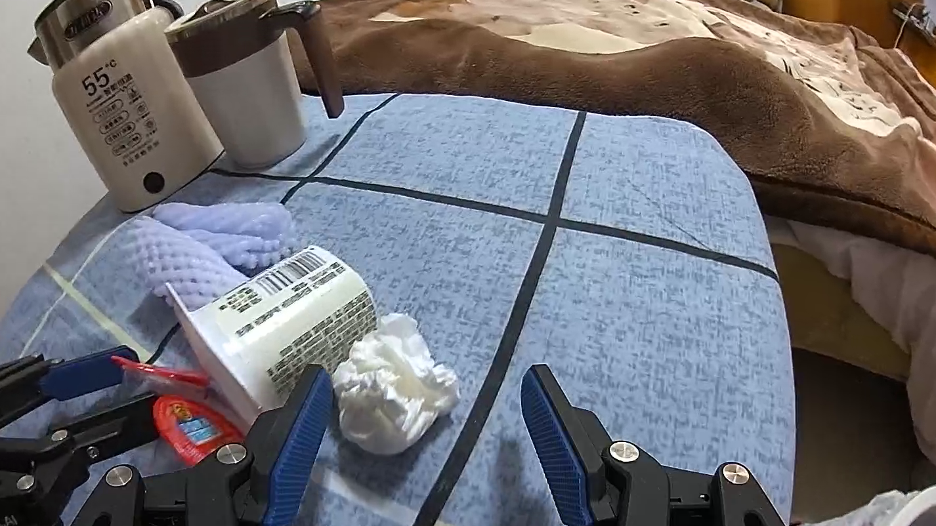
Jaw opening for the tissue at x=391, y=390?
A: 2.3in B: 1.5in
B
Depth comparison between the tissue at x=391, y=390 and the kettle at x=136, y=118: which is farther?
A: the tissue B: the kettle
B
